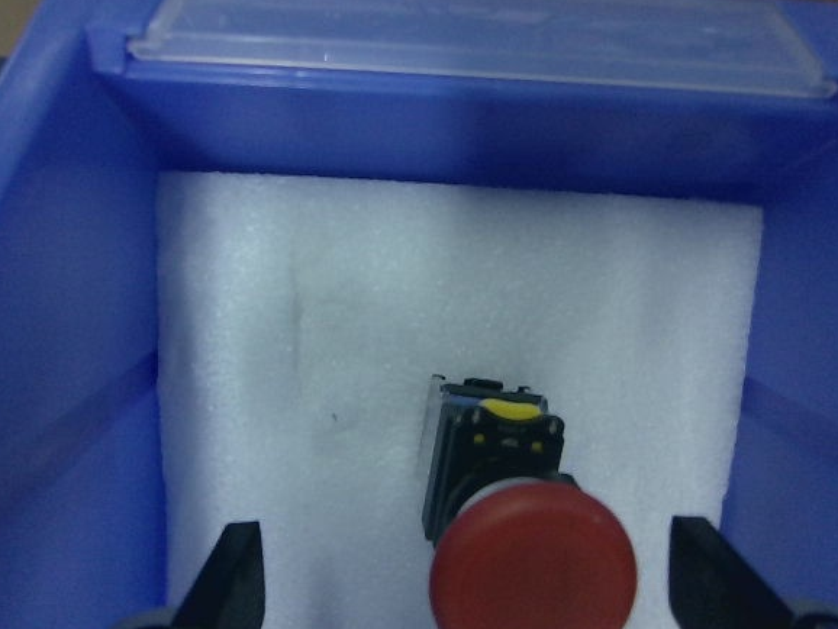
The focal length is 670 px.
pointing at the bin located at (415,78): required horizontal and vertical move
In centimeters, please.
1.1 cm to the left; 10.6 cm up
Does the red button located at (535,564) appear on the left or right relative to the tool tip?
right
